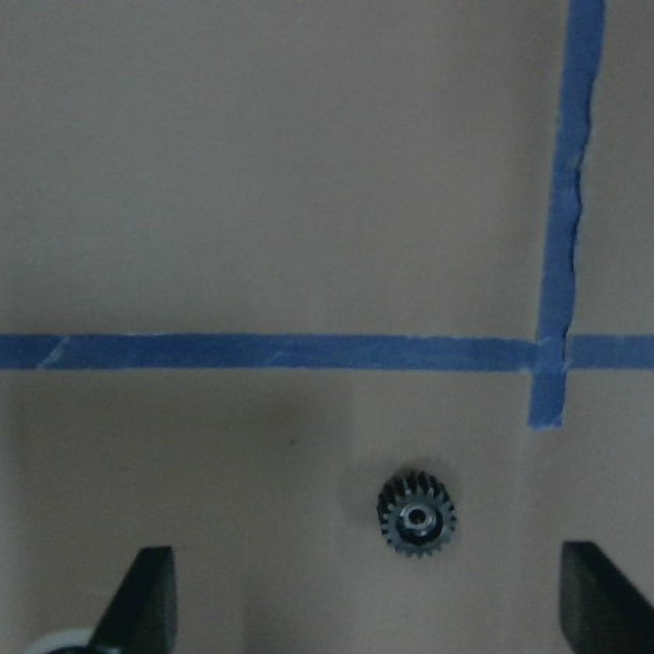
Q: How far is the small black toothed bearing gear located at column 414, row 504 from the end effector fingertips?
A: 0.03 m
